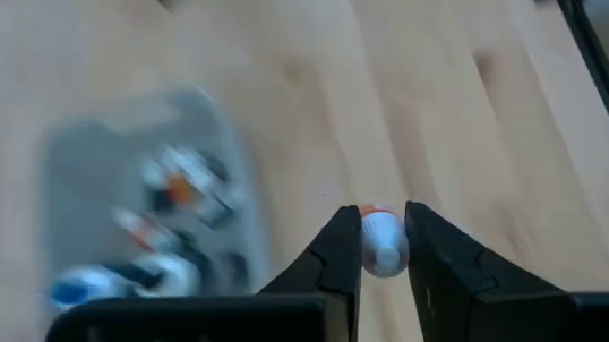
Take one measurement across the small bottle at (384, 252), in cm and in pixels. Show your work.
True span: about 1.8 cm
Endpoints: (381, 207), (387, 277)
Span in pixels = sqrt((387 - 381)^2 + (277 - 207)^2) = 70 px
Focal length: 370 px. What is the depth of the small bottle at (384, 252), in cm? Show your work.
Distance = focal length * true span / span in pixels = 370 * 1.8 / 70 = 9.5 cm
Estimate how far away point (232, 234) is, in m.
0.311
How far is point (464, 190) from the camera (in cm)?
30.2
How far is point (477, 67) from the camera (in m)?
0.325
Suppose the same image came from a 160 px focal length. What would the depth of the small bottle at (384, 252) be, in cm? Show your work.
Distance = focal length * true span / span in pixels = 160 * 1.8 / 70 = 4.1 cm
